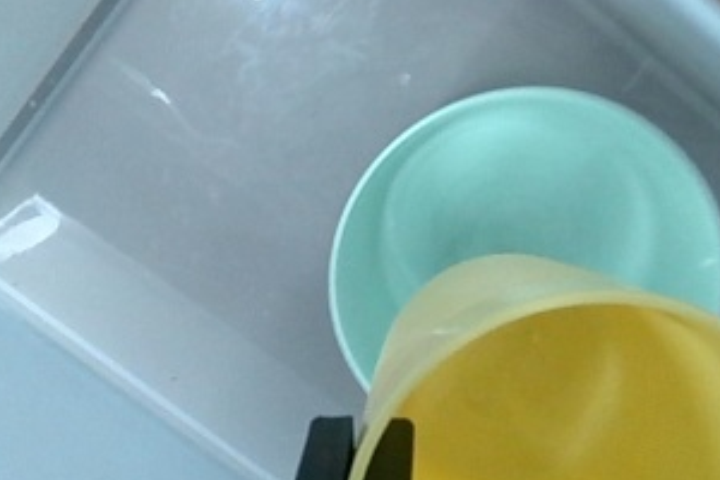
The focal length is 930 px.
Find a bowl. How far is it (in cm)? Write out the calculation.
Pixel: (531, 195)
Edge pixels: (331, 259), (704, 181)
Size in the image = √((704 - 331)² + (259 - 181)²) = 381 px
Actual size ≈ 12.3 cm
Depth = focal length · actual size / size in the image = 930 · 12.3 / 381 = 30.0 cm
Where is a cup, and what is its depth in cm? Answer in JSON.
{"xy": [651, 474], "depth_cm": 19.5}
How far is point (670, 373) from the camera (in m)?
0.194
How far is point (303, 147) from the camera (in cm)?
32.0
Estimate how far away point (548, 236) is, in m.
0.322
